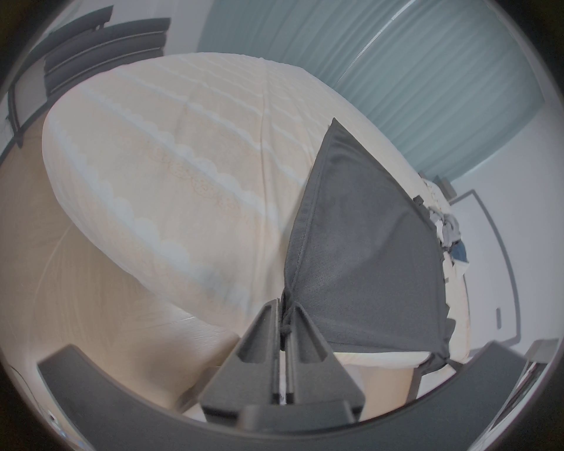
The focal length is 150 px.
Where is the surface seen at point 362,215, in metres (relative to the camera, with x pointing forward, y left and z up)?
(0.209, -0.121, 0.016)

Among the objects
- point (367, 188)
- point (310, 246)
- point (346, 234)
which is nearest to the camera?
point (310, 246)

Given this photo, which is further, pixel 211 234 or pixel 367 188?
pixel 367 188

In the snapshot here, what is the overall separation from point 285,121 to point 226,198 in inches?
7.95

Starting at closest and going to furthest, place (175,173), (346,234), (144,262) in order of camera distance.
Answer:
(144,262), (175,173), (346,234)

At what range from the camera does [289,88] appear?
1.172ft

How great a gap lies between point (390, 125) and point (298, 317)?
1.83m

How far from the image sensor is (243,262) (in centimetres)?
11.2

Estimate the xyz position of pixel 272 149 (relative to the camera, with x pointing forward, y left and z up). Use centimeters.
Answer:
(18.3, 1.1, 9.9)

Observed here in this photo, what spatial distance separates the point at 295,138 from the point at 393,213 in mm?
238

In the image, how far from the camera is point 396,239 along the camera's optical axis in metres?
0.23

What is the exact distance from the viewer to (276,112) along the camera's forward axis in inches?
9.35

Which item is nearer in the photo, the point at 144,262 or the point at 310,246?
the point at 144,262

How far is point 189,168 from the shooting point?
11.9 centimetres

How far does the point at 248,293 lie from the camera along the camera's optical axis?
0.344 feet

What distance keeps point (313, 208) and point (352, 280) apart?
0.09 meters

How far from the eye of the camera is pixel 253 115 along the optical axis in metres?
0.20

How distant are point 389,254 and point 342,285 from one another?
125 mm

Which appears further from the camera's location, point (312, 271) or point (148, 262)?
point (312, 271)

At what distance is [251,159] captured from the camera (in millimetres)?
159

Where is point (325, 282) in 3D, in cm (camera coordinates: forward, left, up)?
(13.8, -4.3, -5.5)

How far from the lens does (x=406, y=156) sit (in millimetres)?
1282

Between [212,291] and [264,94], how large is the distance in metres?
0.36
